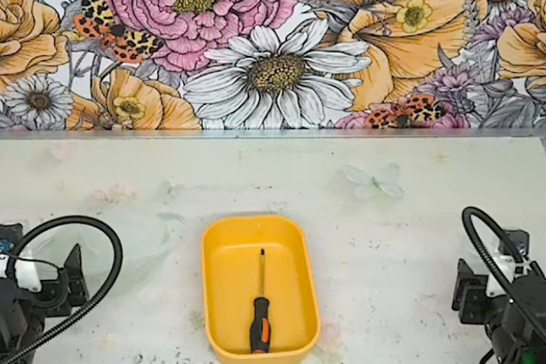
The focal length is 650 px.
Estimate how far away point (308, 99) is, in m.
1.220
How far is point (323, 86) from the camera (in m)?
1.196
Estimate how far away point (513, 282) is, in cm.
75.6
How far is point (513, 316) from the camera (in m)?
0.751
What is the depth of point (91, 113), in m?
1.252
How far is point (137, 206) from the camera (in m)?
1.138
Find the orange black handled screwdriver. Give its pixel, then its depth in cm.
(261, 328), 93.9 cm
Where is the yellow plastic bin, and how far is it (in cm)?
(230, 253), 105.3 cm
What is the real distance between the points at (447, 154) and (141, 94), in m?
0.590
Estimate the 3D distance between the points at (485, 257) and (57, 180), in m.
0.766
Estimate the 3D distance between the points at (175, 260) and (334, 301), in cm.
26.7
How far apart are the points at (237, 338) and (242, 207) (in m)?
0.257
